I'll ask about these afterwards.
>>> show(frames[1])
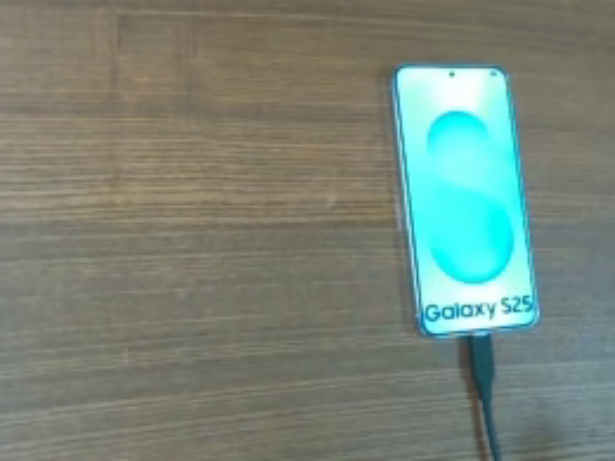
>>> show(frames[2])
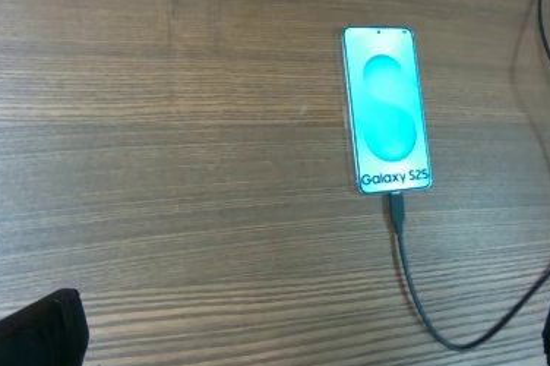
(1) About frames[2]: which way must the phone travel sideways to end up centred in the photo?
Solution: Left.
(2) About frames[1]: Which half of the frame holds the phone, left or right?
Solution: Right.
